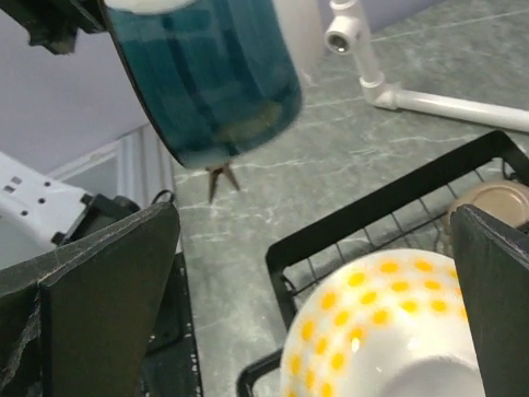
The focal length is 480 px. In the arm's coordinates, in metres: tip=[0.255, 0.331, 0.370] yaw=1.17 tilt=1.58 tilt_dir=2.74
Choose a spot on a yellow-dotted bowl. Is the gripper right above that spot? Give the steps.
Yellow-dotted bowl: pixel (379, 361)
Where the gripper would land: (366, 304)
Offset right in the picture ≈ 0.005 m
Offset up in the picture ≈ -0.025 m
Picture right, in the arm's axes = (cos(yaw), sin(yaw)) = (cos(1.17), sin(1.17)) = (0.390, 0.921)
Picture up, in the arm's axes = (-sin(yaw), cos(yaw)) = (-0.921, 0.390)
Move = offset right * picture right + offset up * picture up = 0.005 * (0.390, 0.921) + (-0.025) * (-0.921, 0.390) = (0.025, -0.005) m
New position = tip + move = (0.255, 0.331) + (0.025, -0.005) = (0.280, 0.326) m
Distance to move = sqrt(0.025^2 + (-0.005)^2) = 0.025 m
Lined up (within 0.02 m)? 0.025 >= 0.02, so no
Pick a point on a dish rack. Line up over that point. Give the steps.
Dish rack: pixel (389, 221)
Where the gripper would land: (366, 304)
Offset right in the picture ≈ -0.029 m (measured parallel to the ground, though from here the point appears right of the landing spot)
Offset up in the picture ≈ 0.214 m
Picture right, in the arm's axes = (cos(yaw), sin(yaw)) = (cos(1.17), sin(1.17)) = (0.390, 0.921)
Picture up, in the arm's axes = (-sin(yaw), cos(yaw)) = (-0.921, 0.390)
Move = offset right * picture right + offset up * picture up = -0.029 * (0.390, 0.921) + 0.214 * (-0.921, 0.390) = (-0.208, 0.057) m
New position = tip + move = (0.255, 0.331) + (-0.208, 0.057) = (0.047, 0.388) m
Distance to move = sqrt((-0.208)^2 + 0.057^2) = 0.216 m
Lined up before moving (within 0.02 m)? 0.216 >= 0.02, so no
